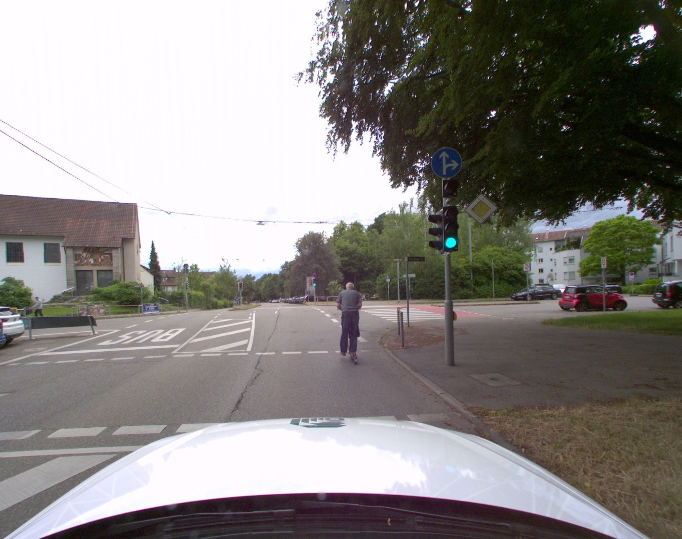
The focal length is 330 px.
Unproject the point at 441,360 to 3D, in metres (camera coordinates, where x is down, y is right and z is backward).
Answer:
(1.93, 2.10, -7.12)

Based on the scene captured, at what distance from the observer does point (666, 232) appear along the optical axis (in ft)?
42.0

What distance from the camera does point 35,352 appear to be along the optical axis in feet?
30.1

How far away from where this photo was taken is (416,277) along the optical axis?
130 feet

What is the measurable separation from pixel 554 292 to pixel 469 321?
23327 millimetres

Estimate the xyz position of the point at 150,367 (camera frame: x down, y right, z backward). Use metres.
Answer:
(2.09, -4.11, -6.61)

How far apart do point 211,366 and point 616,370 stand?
724 cm

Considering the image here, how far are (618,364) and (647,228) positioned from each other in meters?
58.4

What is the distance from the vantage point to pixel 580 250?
62.4 metres

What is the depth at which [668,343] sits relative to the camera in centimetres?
778

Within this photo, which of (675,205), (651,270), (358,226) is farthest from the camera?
(358,226)

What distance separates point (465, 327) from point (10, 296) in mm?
31192

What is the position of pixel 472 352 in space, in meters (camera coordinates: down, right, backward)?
(1.91, 2.95, -7.74)

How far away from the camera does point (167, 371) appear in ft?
20.8

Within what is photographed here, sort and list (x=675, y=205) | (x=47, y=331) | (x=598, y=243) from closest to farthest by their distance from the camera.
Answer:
(x=675, y=205), (x=47, y=331), (x=598, y=243)

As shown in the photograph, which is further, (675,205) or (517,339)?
(675,205)

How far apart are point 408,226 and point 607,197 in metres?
32.5

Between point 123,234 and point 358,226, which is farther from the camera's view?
point 358,226

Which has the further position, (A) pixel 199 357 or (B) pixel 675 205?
(B) pixel 675 205

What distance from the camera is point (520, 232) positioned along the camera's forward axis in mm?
42929

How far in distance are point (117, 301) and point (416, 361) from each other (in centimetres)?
3176

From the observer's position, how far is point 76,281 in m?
34.5

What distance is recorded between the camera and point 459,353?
7.74 metres
